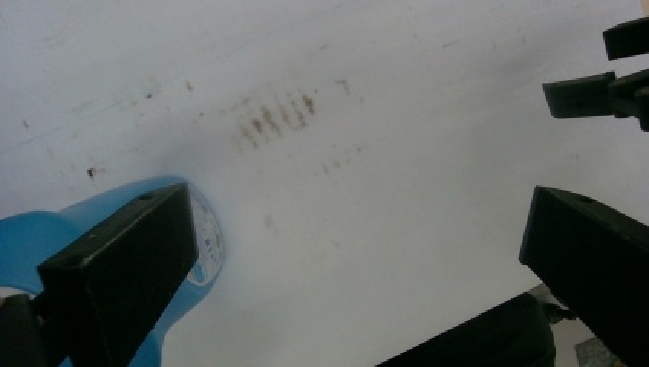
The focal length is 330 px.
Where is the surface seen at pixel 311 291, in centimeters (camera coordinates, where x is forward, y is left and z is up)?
(28.9, 1.2, -9.4)

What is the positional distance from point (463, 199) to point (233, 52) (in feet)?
0.756

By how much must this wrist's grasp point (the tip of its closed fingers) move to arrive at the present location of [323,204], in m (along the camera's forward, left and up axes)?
(0.169, 0.011, -0.010)

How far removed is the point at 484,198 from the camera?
0.977 ft

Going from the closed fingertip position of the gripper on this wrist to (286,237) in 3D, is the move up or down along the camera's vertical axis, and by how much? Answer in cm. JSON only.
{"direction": "down", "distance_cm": 3.8}

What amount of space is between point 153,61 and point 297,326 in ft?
0.814

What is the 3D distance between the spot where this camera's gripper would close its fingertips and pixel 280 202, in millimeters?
171

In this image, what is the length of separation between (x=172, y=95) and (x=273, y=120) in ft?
0.265

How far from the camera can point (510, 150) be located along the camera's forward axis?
0.971 feet

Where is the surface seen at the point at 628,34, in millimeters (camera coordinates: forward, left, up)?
(230, -211, 104)

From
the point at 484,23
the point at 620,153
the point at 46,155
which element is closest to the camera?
the point at 46,155

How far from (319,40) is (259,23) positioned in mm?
49

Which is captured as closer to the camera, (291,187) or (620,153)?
(291,187)

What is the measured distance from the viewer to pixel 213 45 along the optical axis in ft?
0.852

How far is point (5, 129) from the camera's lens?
0.250 meters

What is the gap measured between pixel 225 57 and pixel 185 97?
0.044m

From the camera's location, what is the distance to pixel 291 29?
0.265 metres

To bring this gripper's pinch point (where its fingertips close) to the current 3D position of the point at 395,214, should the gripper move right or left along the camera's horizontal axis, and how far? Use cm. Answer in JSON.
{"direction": "right", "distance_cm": 5.2}

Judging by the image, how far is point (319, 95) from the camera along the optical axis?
273 millimetres

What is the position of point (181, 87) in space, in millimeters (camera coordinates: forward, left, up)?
(260, 113, 76)

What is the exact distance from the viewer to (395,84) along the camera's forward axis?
27.8 centimetres

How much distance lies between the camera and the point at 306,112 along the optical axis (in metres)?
0.273

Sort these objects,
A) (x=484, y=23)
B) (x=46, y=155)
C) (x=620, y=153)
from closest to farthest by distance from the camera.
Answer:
(x=46, y=155) → (x=484, y=23) → (x=620, y=153)

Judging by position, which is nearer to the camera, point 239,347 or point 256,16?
point 256,16

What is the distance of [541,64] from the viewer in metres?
0.290

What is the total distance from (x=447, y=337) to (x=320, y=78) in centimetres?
26.2
